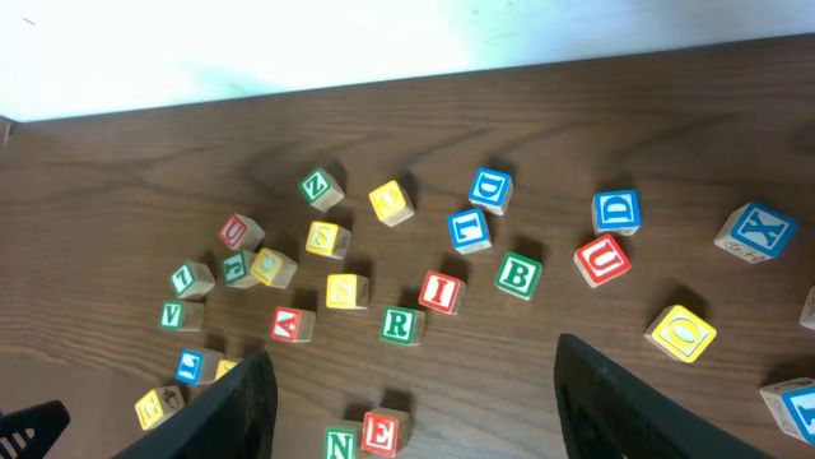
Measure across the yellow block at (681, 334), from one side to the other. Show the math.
Physical size ≈ 3.1 cm
Edge pixels: (669, 352), (695, 315)
Apparent size = √((695 - 669)² + (352 - 315)²) = 45 px
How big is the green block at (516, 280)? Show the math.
Physical size ≈ 3.2 cm
Edge pixels: (511, 294), (526, 257)
Apparent size = √((526 - 511)² + (294 - 257)²) = 40 px
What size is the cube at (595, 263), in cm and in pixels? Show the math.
Physical size ≈ 3.4 cm
Edge pixels: (580, 272), (620, 250)
Apparent size = √((620 - 580)² + (272 - 250)²) = 46 px
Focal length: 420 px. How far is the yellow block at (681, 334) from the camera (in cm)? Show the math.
Distance = focal length × physical size / apparent size = 420 × 3.1 / 45 = 28.9 cm
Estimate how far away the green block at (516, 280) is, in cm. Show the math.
Distance = focal length × physical size / apparent size = 420 × 3.2 / 40 = 33.6 cm
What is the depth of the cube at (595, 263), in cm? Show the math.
Distance = focal length × physical size / apparent size = 420 × 3.4 / 46 = 31.0 cm
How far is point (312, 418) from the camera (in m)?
0.394
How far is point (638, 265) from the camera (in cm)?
33.3
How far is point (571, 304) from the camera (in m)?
0.343
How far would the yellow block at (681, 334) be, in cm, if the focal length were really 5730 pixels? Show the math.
Distance = focal length × physical size / apparent size = 5730 × 3.1 / 45 = 394.7 cm
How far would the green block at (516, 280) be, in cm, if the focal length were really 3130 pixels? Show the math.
Distance = focal length × physical size / apparent size = 3130 × 3.2 / 40 = 250.4 cm
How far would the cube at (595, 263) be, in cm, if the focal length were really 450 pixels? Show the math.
Distance = focal length × physical size / apparent size = 450 × 3.4 / 46 = 33.3 cm
